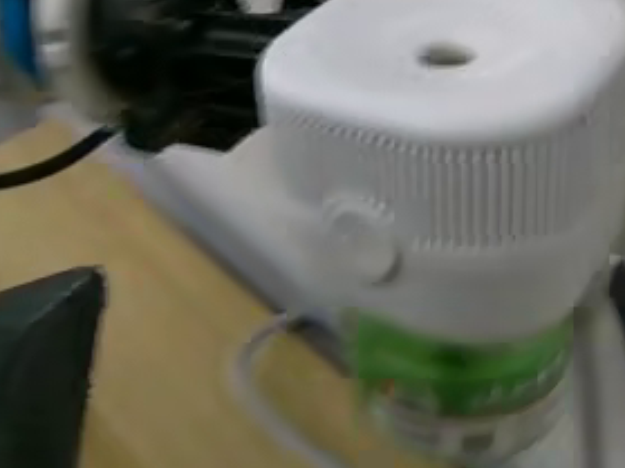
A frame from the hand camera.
Measured from the camera, the spot at (x=325, y=75) is six inches away.
Measured from the camera, the spot at (x=173, y=213) is twenty-three inches away.
In camera coordinates, the spot at (x=505, y=25) has a depth of six inches.
From the viewpoint of this photo, the spot at (x=133, y=229) is twenty-two inches away.
